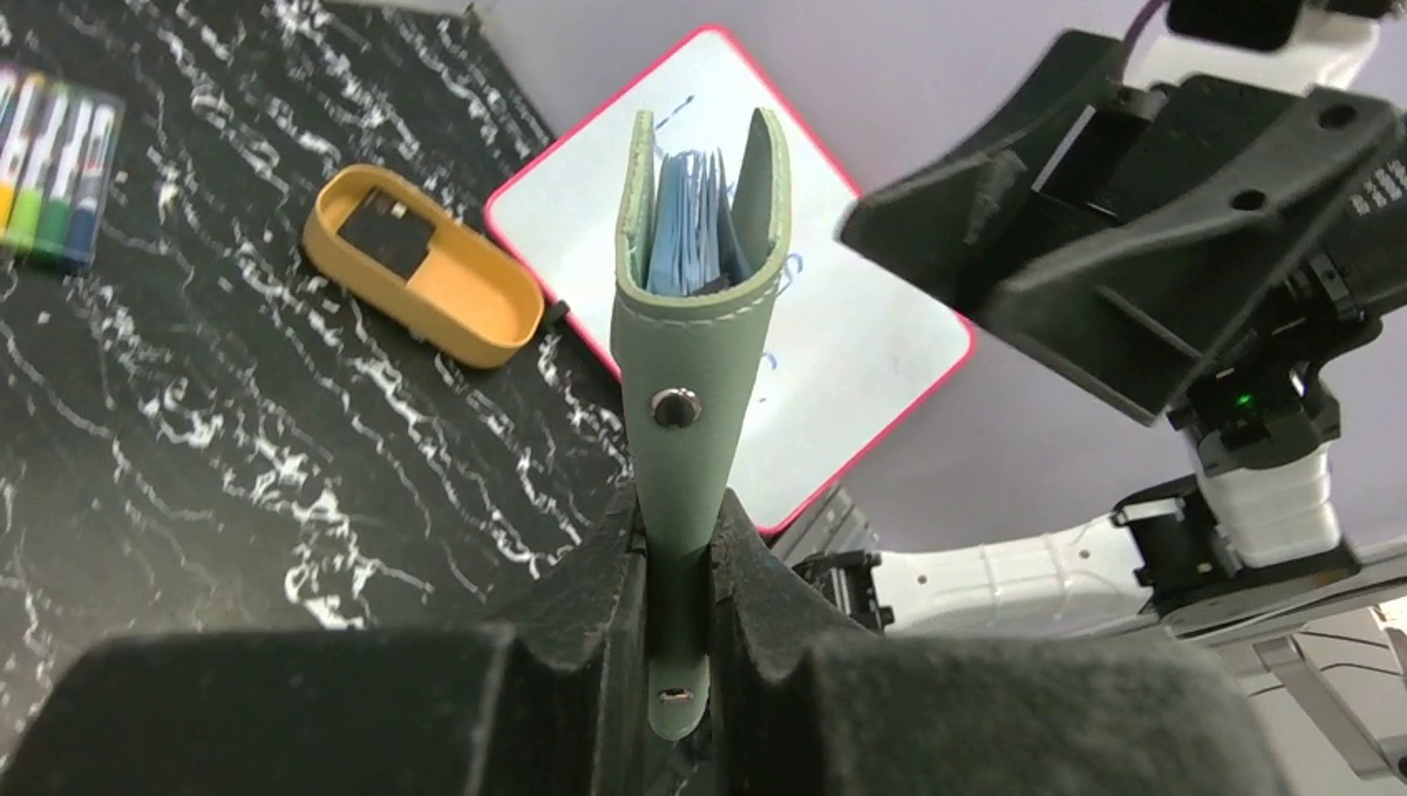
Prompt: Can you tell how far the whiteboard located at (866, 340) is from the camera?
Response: 70.5 centimetres, roughly.

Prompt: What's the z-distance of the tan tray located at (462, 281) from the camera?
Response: Looks like 63.0 centimetres.

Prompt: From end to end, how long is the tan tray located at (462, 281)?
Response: Roughly 19.4 centimetres.

